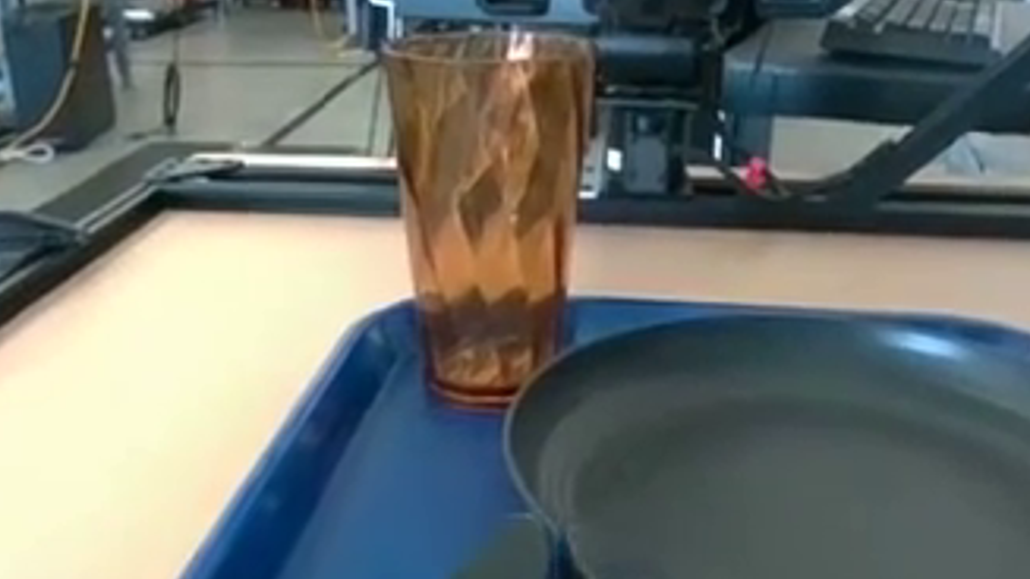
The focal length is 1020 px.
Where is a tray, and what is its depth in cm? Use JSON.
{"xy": [376, 498], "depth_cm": 41.5}
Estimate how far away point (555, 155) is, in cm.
43.3
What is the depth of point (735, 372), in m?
0.467
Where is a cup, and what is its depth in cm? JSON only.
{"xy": [489, 89], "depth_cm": 41.0}
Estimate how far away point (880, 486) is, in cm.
40.3
